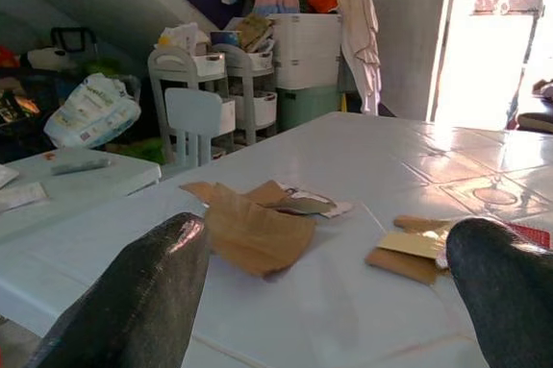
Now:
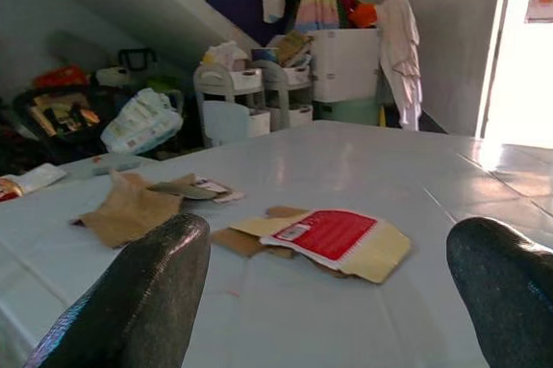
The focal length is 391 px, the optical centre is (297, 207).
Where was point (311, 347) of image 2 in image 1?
out of view
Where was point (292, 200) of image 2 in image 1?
[407, 208]
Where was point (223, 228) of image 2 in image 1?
[370, 248]
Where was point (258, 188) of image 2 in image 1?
[355, 195]
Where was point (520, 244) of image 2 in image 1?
on the gripper
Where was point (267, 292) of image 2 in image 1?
hidden
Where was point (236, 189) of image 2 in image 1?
[332, 198]
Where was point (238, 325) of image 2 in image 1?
out of view
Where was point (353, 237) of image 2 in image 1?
hidden
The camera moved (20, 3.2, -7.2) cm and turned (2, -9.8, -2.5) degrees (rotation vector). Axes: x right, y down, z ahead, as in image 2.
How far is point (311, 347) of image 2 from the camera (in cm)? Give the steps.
Same point in image 1: out of view, so can't triangulate
Depth by eye ≈ 24.3 cm
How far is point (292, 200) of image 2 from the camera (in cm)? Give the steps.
Same point in image 1: (407, 208)
Lens distortion: small
Corrected for the turn = (407, 208) rotated by (-2, 9.8, 2.5) degrees = (483, 229)
Disparity in x = 483 − 292 = 191 px
Pixels from centre = 483 − 297 = 186 px
Depth = (focal length × move right − pixels from centre × move ahead) ÷ disparity = (391 × 20 − 186 × (-7.2)) ÷ 191 = (7820 − (-1339.2)) ÷ 191 = 9159.2 ÷ 191 = 48.0 cm
